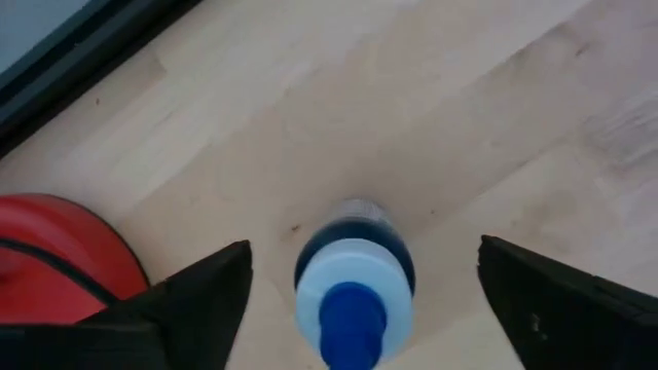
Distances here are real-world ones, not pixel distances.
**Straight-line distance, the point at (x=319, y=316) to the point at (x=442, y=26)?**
149 millimetres

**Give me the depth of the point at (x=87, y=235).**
159 millimetres

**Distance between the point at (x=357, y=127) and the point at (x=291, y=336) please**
113 millimetres

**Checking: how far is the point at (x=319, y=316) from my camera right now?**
69 millimetres

